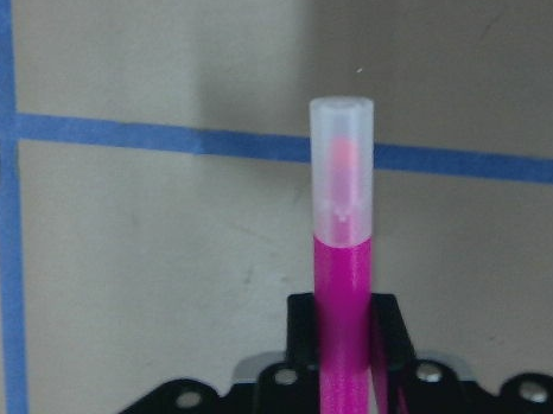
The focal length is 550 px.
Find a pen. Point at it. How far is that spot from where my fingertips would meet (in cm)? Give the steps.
Where the fingertips would meet: pixel (341, 328), depth ≈ 16.0 cm
Pen: pixel (341, 120), depth ≈ 13.3 cm
Forward = object depth - fingertip depth = 13.3 - 16.0 = -2.7 cm
Right of the fingertips ≈ -0.2 cm
Down from the fingertips ≈ -6.0 cm
Distance = √(forward² + right² + down²) = √((-2.7)² + (-0.2)² + (-6.0)²) = 6.6 cm
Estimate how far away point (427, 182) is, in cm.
20.9
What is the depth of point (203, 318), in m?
0.227
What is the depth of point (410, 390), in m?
0.107
